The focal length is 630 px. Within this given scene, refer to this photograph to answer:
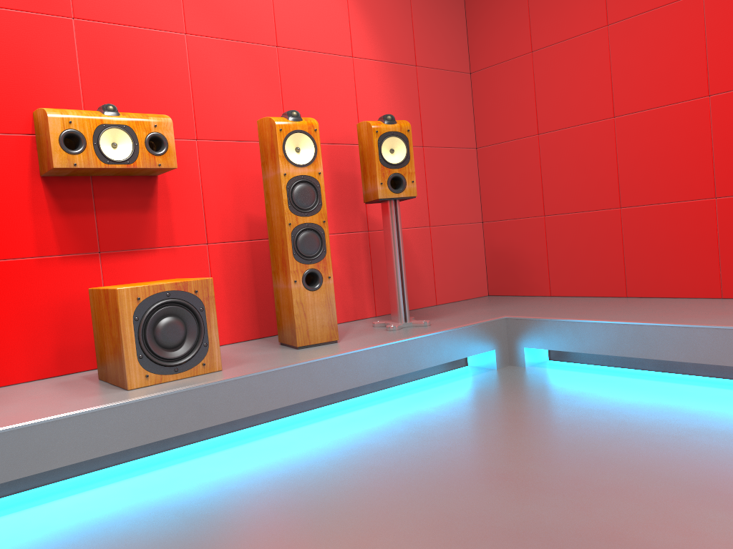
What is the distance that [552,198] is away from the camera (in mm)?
3850

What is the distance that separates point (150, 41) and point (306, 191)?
1.01 m

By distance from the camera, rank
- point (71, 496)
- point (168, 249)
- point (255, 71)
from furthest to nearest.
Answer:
point (255, 71)
point (168, 249)
point (71, 496)

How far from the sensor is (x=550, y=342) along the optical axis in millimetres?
3018

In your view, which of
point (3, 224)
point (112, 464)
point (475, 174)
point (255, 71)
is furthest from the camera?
point (475, 174)

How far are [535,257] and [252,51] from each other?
209 centimetres

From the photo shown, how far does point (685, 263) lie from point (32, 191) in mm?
3096

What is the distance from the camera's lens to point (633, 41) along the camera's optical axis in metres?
3.36

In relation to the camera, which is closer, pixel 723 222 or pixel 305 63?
pixel 723 222

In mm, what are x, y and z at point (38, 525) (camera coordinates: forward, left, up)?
(1742, 900, -688)

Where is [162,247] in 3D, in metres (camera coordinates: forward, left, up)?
(2.92, 0.94, 0.12)

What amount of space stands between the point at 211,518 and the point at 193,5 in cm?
240

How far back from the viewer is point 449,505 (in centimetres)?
163

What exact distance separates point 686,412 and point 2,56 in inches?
115

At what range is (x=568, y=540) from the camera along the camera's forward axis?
139cm

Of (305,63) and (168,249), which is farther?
(305,63)

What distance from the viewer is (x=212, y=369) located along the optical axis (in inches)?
94.8

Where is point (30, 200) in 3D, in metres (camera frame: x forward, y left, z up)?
(2.58, 1.37, 0.30)

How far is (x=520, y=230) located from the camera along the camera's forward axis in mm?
4064

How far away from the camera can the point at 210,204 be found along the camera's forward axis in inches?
121

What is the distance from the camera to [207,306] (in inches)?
94.5

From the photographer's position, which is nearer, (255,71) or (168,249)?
(168,249)

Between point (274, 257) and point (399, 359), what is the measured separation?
0.73m
